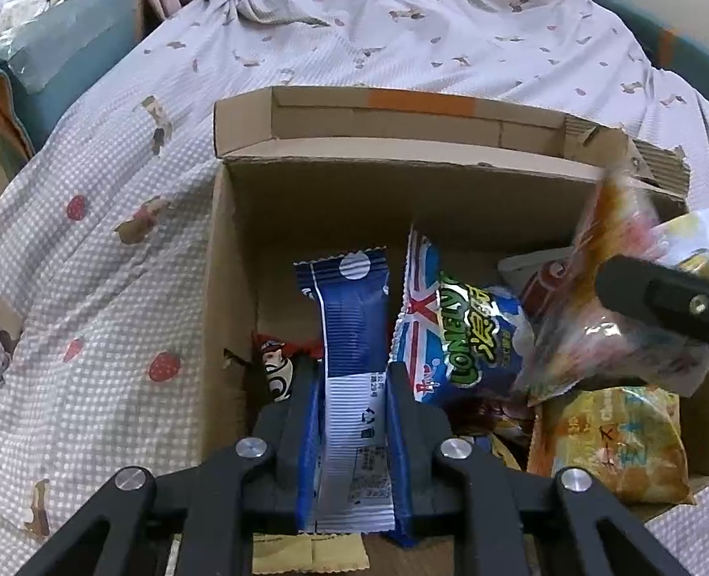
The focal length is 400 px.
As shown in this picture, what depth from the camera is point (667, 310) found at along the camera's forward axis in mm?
92

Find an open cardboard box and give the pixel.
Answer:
(413,140)

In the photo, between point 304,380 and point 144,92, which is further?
point 144,92

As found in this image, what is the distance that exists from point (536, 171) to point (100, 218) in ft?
1.136

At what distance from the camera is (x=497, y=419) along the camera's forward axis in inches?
8.61

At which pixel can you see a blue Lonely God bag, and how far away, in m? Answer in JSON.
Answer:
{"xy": [471, 334], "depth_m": 0.190}

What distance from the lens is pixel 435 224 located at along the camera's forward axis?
0.233 metres

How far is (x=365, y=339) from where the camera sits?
11.2 cm

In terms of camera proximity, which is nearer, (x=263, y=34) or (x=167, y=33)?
(x=167, y=33)

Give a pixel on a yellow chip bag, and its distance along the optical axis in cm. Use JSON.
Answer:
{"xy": [613, 439], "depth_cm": 17.6}

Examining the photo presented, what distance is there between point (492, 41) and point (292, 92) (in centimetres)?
61.6

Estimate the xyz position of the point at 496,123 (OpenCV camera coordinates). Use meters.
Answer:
(0.135, -0.154, 0.337)

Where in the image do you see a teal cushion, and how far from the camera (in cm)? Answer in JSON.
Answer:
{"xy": [90, 30], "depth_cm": 34.9}

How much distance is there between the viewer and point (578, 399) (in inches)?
7.77

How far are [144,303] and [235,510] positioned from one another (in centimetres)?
26.5

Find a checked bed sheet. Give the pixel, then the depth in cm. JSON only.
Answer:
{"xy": [90, 308], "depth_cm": 27.5}

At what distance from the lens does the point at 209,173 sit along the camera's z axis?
0.327m

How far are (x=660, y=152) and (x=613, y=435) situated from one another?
199 mm

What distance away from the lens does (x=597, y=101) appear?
52.7cm

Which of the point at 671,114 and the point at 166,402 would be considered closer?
the point at 166,402

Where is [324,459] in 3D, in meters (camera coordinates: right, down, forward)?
(-0.009, 0.049, 0.106)

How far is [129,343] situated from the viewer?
26.2 centimetres
